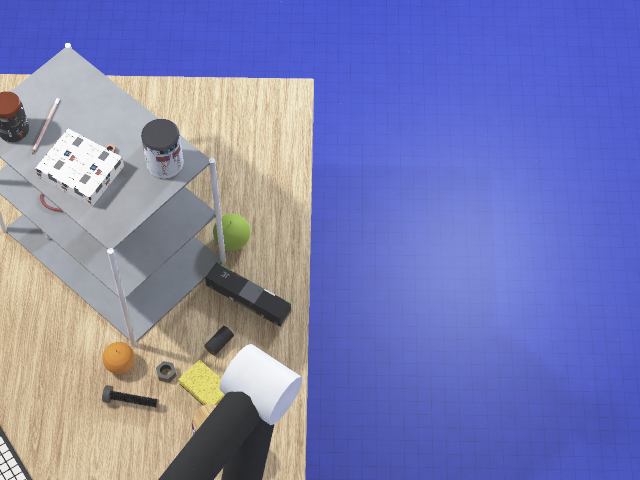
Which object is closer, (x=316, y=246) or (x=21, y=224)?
(x=21, y=224)

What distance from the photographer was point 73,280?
3235 mm

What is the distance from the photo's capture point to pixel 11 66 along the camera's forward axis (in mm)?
4283

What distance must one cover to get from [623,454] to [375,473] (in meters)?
0.64

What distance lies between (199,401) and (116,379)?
7.45 inches

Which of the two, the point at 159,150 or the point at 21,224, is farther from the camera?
the point at 21,224

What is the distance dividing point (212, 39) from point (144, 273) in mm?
1487

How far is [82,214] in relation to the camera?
2.83m

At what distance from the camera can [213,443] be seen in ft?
8.07

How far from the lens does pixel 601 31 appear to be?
435.7cm

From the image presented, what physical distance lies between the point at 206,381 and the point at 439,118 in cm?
141.3

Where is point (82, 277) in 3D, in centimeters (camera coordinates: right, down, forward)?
(-53.1, 8.4, 323.9)

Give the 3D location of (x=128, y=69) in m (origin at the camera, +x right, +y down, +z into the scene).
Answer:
(-0.566, -0.504, 4.280)

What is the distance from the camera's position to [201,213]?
3.08 meters

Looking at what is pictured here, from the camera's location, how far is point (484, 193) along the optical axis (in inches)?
160.46

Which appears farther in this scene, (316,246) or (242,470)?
(316,246)

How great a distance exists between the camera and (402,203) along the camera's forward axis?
405.9cm
